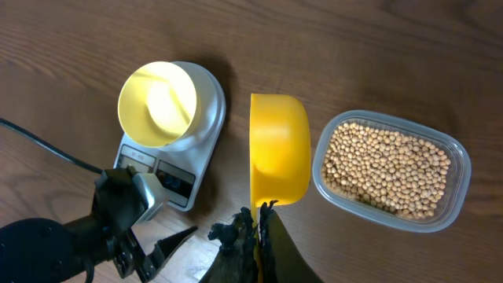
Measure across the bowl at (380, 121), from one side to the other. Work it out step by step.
Actual size ≈ 12.3 cm
Edges: (374, 221), (407, 121)
Size in pixels = √((407 − 374)² + (221 − 121)²) = 105 px
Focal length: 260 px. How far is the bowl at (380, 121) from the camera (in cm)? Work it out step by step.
Depth = focal length × actual size / size in pixels = 260 × 12.3 / 105 = 30.5 cm
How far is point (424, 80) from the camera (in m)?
0.356
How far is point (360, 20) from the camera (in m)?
0.384
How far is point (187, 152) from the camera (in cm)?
39.3
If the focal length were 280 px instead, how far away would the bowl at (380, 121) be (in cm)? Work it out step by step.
Depth = focal length × actual size / size in pixels = 280 × 12.3 / 105 = 32.8 cm
